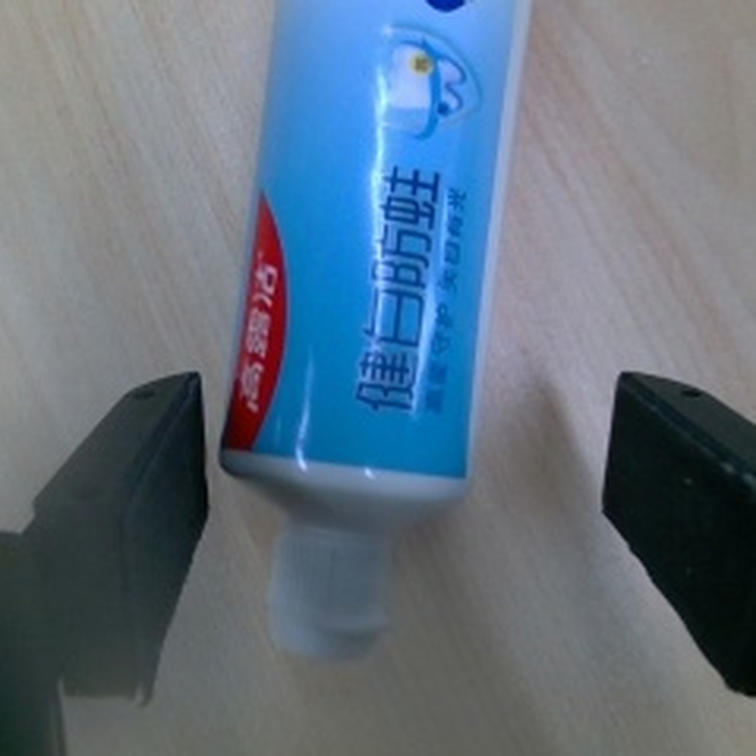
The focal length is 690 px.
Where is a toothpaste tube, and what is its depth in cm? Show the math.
Location: (373, 316)
Edges: (240, 306), (481, 336)
Size in the image = √((481 − 240)² + (336 − 306)²) = 243 px
Real size ≈ 3.3 cm
Depth = focal length × real size ÷ size in the image = 690 × 3.3 ÷ 243 = 9.4 cm
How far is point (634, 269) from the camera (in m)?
0.123
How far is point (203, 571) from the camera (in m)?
0.124
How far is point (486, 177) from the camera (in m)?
0.094
